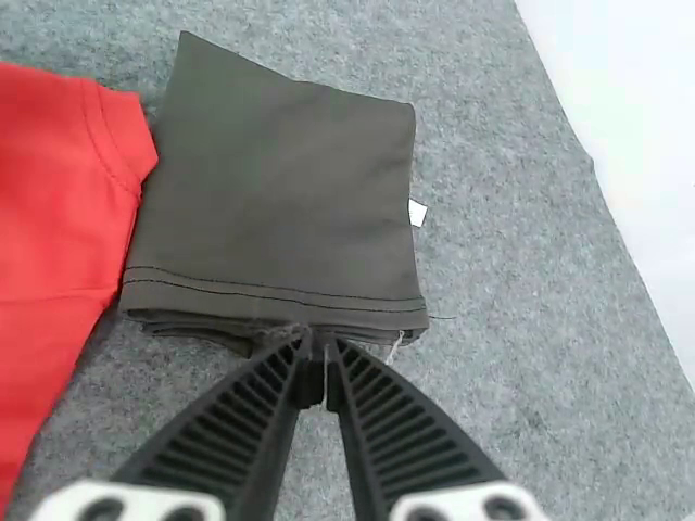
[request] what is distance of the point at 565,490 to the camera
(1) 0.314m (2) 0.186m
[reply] (1) 0.314m
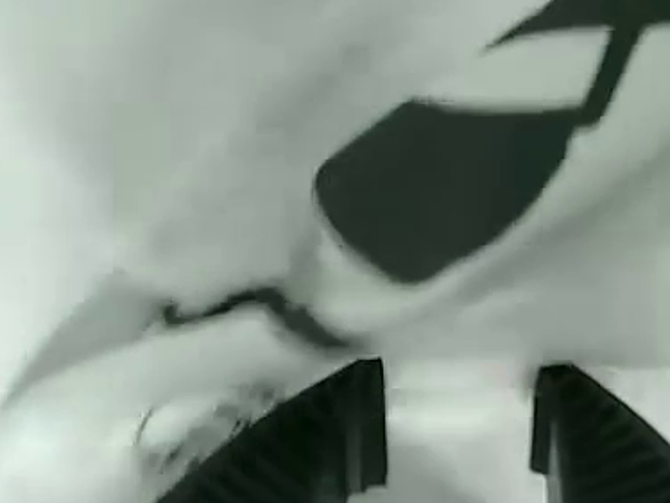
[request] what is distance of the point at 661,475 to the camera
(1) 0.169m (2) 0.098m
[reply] (2) 0.098m
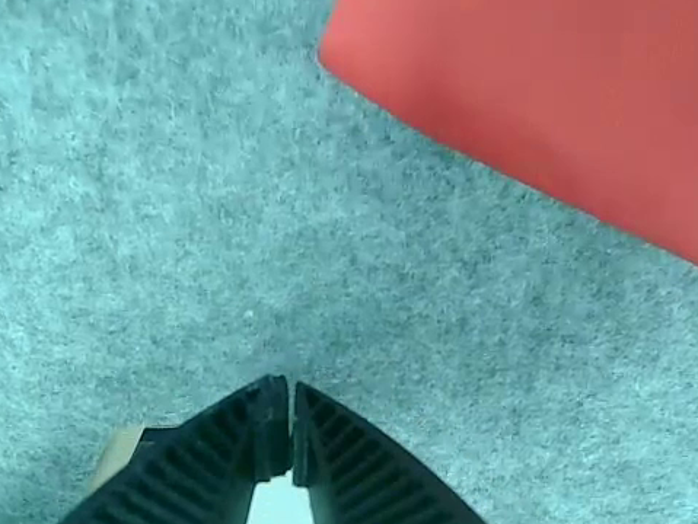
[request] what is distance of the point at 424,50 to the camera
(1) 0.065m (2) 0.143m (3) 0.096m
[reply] (2) 0.143m
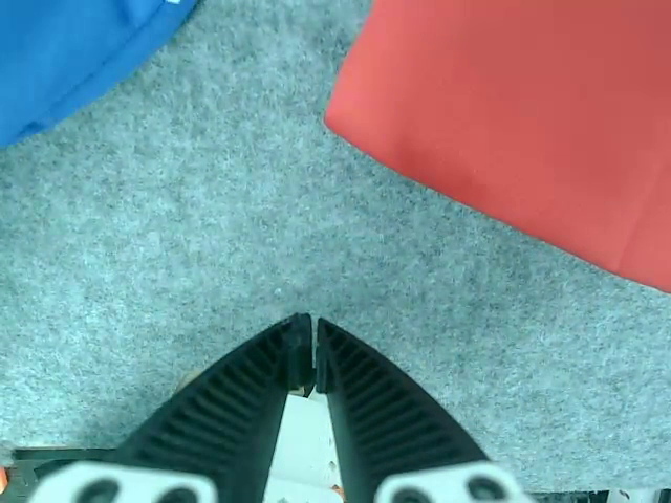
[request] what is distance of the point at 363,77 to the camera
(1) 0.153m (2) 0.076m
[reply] (1) 0.153m
